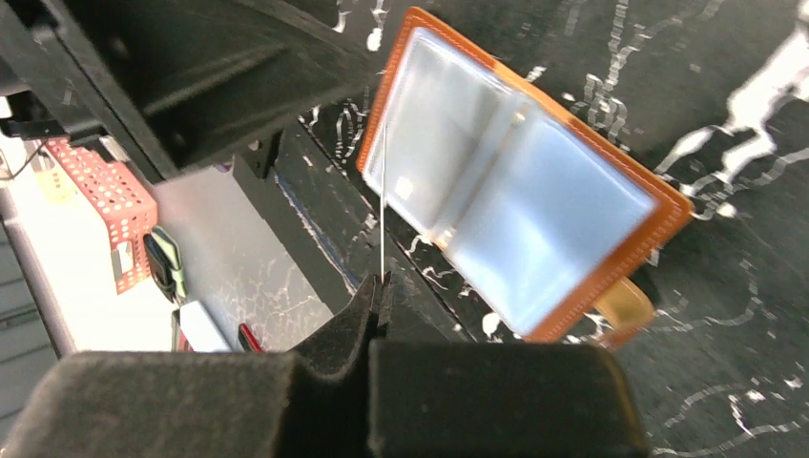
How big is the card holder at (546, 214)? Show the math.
Physical size ≈ 16.4 cm
Edge pixels: (376, 98), (638, 292)
Size in the image = √((638 − 376)² + (292 − 98)²) = 326 px
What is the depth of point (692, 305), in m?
0.162
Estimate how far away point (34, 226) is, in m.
1.813
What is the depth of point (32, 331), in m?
1.827
